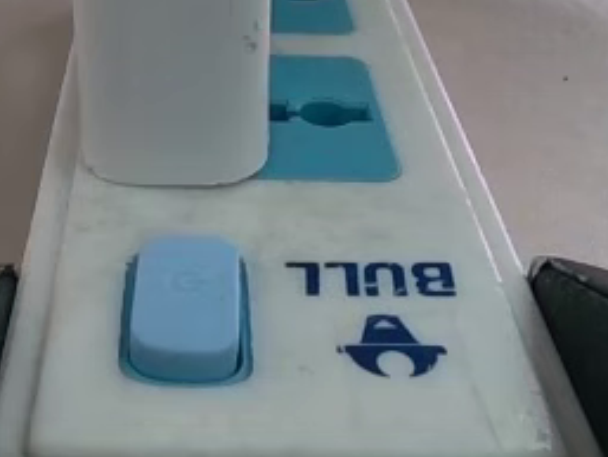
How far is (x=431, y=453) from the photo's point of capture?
0.085 m

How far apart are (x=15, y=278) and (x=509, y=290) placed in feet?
0.179

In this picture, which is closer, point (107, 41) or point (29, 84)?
point (107, 41)

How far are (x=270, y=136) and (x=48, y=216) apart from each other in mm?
32

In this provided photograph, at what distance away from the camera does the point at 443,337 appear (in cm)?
9.8

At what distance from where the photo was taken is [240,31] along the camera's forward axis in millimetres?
104

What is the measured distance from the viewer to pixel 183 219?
11.0 cm

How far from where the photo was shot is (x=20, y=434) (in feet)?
0.272

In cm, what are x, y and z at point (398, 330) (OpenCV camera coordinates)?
(0.9, 1.1, 9.8)

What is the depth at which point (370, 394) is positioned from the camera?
91mm

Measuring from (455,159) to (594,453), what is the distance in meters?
0.049

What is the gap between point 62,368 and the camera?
0.289 ft

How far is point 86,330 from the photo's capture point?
9.3cm

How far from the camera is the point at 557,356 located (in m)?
0.099

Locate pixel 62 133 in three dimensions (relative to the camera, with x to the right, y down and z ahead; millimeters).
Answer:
(-33, -13, 125)

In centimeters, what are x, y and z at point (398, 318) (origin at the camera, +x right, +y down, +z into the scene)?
(1.0, 0.9, 10.0)

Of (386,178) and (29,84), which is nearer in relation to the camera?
(386,178)

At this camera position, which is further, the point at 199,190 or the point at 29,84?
the point at 29,84

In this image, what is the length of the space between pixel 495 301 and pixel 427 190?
0.069 ft
